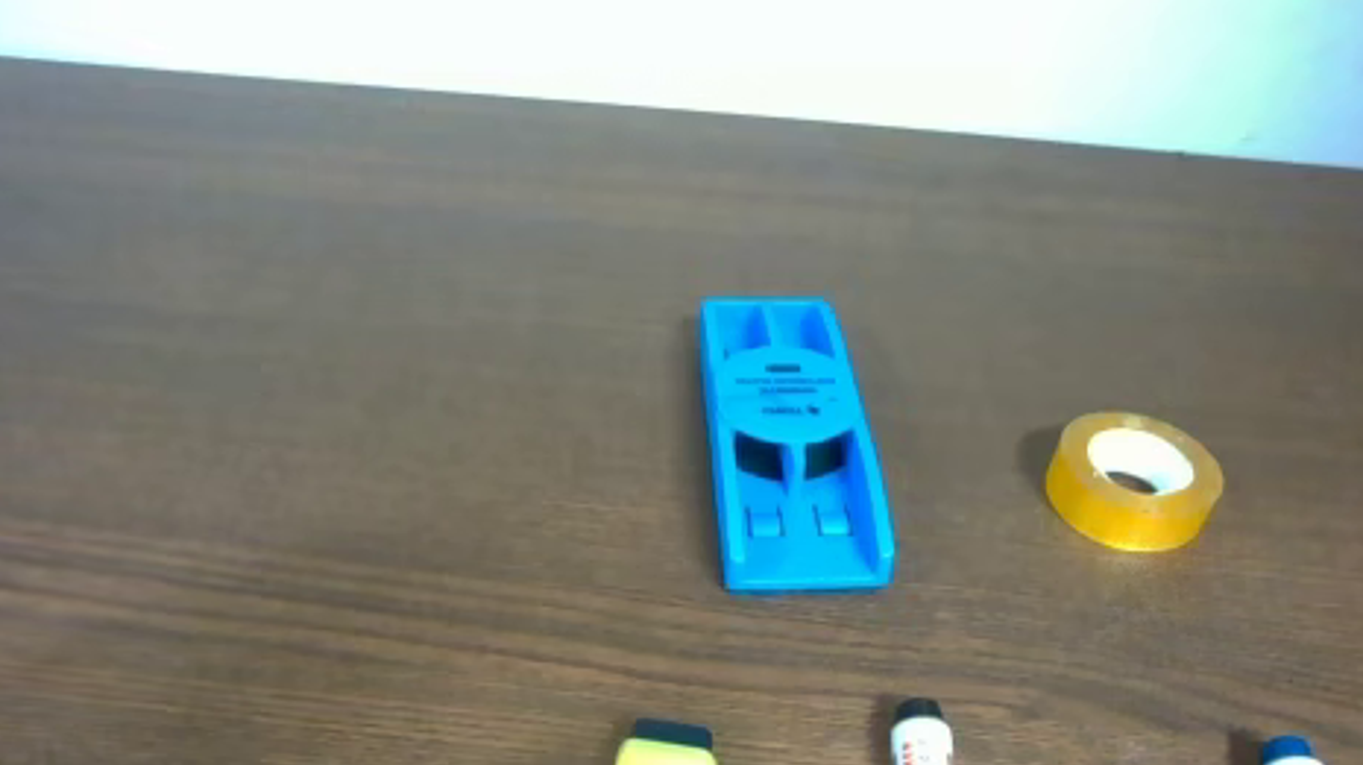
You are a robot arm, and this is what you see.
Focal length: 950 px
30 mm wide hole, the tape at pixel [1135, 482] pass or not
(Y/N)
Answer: N
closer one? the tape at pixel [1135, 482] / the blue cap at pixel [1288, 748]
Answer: blue cap
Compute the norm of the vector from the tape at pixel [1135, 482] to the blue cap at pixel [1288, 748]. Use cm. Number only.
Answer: 11.0
